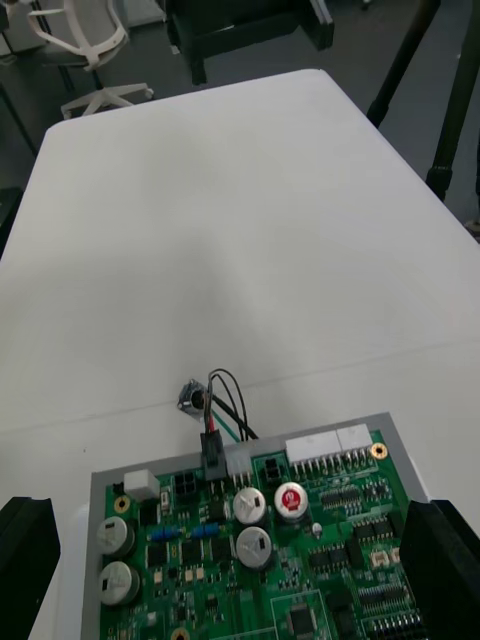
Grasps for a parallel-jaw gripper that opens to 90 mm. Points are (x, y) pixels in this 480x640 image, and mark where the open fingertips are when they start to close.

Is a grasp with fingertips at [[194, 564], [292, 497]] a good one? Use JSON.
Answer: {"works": false, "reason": "blocked"}

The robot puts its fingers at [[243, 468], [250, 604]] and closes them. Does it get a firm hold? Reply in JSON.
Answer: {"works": true}

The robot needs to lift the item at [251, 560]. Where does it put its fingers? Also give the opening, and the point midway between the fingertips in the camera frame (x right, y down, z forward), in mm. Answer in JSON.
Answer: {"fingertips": [[242, 463], [264, 612]], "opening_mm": 73, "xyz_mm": [10, 113, 211]}

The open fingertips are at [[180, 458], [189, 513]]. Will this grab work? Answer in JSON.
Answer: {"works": true}

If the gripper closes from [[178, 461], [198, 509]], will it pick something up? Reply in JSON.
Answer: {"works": true}

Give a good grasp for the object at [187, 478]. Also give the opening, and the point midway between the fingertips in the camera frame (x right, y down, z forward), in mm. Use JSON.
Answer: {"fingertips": [[177, 458], [196, 512]], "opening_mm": 34, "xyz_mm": [-28, 97, 232]}

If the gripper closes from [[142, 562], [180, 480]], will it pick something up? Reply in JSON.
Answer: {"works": false, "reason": "slips"}

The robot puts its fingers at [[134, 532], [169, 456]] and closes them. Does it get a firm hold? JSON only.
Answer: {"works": true}

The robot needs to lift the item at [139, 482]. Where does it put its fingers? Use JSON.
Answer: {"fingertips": [[139, 525], [165, 461]]}

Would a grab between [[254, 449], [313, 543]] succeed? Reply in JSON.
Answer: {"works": true}

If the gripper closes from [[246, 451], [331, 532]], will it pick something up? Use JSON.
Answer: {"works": true}

